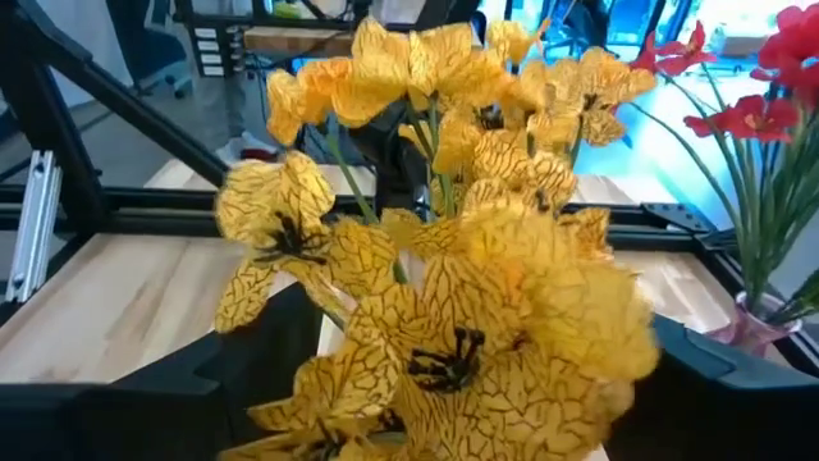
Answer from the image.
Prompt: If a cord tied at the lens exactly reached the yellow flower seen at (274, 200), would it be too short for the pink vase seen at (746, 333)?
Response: Yes

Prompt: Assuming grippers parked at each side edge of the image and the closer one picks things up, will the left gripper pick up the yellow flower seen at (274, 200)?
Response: Yes

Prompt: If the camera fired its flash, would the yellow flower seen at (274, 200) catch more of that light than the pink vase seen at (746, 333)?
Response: Yes

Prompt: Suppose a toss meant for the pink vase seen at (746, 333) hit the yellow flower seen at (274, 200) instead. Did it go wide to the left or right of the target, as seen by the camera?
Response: Left

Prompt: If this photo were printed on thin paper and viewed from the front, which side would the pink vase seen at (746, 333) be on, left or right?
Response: Right

